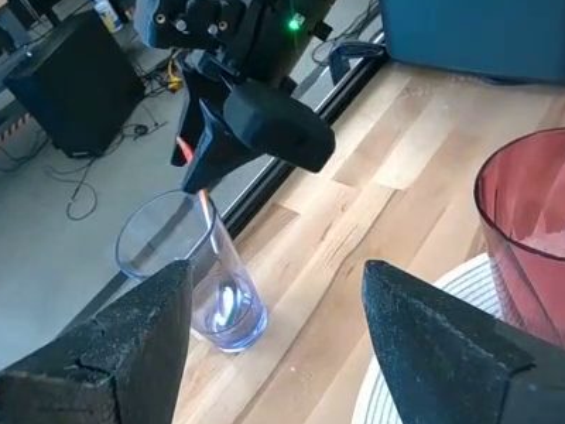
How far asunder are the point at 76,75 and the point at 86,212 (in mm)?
753

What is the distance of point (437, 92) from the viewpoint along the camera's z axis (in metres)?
0.57

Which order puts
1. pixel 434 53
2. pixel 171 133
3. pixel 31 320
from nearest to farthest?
1. pixel 434 53
2. pixel 31 320
3. pixel 171 133

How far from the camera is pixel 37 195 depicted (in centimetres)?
247.1

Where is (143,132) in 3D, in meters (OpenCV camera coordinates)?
(-0.799, -0.458, 2.548)

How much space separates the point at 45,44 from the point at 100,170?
73.6cm

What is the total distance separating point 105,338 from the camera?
0.07m

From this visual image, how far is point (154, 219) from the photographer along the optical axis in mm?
369

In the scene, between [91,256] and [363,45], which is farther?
[91,256]

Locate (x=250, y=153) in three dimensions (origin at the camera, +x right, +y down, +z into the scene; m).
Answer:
(-0.023, -0.041, 0.319)

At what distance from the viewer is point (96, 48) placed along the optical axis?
2461 millimetres

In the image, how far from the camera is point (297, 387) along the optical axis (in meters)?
0.39

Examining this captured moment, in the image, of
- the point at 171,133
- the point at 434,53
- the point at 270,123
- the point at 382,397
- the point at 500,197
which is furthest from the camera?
the point at 171,133

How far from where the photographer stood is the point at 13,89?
2.20 meters

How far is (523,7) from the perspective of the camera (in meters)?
0.46

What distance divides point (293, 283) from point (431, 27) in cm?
33.7

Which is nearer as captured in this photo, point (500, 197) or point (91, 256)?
point (500, 197)

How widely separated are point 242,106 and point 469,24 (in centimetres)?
37.2

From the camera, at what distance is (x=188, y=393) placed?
416 millimetres

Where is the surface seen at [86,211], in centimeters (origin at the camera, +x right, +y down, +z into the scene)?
(-98.0, -0.3, 220.3)

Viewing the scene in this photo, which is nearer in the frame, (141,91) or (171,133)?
(171,133)

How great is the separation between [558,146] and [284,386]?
0.27m

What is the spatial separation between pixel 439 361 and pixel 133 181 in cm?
229.5
